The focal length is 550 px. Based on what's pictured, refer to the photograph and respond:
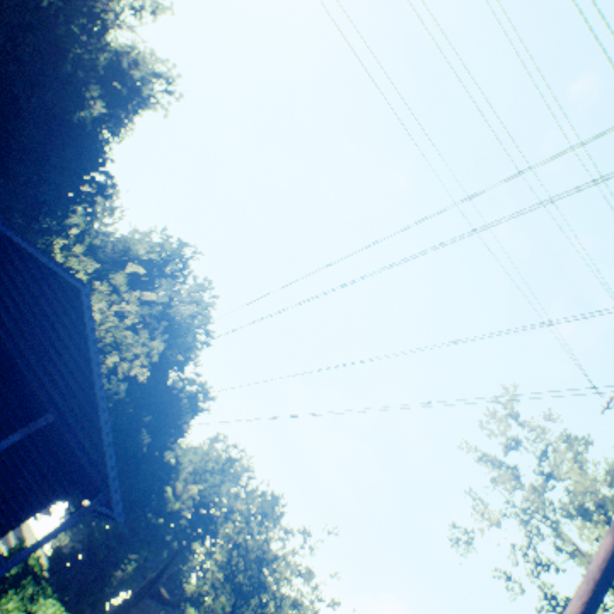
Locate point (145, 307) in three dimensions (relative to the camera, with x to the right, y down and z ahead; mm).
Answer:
(-19004, -91, 69011)

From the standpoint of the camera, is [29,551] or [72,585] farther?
[72,585]

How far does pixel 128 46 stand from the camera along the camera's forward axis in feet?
202

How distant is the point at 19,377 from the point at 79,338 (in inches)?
79.6

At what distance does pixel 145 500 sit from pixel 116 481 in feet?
166

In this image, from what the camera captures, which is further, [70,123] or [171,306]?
[171,306]

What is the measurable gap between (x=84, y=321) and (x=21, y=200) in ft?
149

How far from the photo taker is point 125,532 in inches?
3239

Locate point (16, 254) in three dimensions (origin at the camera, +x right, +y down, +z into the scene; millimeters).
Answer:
(-7390, -1394, 15072)

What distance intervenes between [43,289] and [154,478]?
170 feet

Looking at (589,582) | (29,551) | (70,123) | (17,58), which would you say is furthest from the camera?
(70,123)

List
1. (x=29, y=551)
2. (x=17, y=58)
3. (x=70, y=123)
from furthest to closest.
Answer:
1. (x=70, y=123)
2. (x=17, y=58)
3. (x=29, y=551)

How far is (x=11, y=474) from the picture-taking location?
60.6 feet

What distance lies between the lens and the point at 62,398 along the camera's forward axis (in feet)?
49.0

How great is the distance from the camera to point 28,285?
49.4 feet

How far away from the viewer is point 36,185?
2189 inches

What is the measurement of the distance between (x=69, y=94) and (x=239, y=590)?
1938 inches

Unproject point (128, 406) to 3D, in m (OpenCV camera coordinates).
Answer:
(-17.54, 9.93, 58.09)

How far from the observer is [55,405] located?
14.8 m

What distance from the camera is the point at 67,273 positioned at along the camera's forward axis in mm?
15081

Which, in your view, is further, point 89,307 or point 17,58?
point 17,58

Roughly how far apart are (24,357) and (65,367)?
3.15 ft

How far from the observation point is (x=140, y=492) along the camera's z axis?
63935mm
